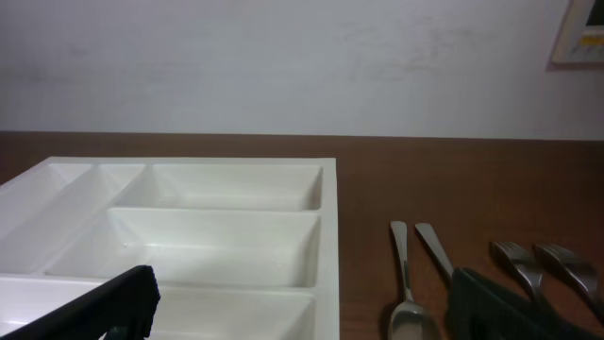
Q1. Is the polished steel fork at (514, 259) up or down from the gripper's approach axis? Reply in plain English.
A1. It's down.

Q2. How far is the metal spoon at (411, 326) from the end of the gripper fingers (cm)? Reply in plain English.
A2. It measures 21.4 centimetres.

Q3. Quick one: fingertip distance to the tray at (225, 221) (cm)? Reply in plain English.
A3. Something like 25.4 centimetres.

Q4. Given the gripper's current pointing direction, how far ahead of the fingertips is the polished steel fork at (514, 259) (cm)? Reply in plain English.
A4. Looks like 17.1 centimetres.

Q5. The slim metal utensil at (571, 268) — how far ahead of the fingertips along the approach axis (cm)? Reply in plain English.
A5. 15.6 centimetres from the fingertips.

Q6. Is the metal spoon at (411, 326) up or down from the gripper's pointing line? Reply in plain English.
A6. To aim directly at the metal spoon at (411, 326), the end effector must shift, in its own frame, down.

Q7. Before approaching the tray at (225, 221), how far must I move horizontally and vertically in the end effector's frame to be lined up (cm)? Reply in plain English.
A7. To center the tray at (225, 221) on the tool axis, the gripper moves 8.2 centimetres left and 12.0 centimetres down.

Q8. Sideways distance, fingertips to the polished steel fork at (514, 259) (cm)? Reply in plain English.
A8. 21.7 centimetres right, more or less.

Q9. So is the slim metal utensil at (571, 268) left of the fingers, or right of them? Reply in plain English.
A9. Right, as far as I can tell.

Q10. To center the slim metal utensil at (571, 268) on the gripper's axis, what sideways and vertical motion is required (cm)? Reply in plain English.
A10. The gripper should go 26.1 centimetres right and 13.8 centimetres down.

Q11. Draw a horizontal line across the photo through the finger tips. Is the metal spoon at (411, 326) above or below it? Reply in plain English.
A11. The metal spoon at (411, 326) appears below the finger tips in the photo.

